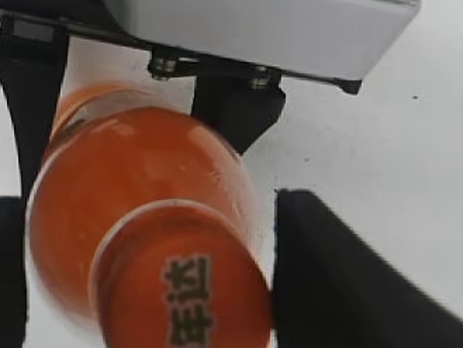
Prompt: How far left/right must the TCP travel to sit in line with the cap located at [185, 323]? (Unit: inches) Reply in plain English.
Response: The arm's lateral step to align the jaws with the cap located at [185, 323] is 0.2 inches right.

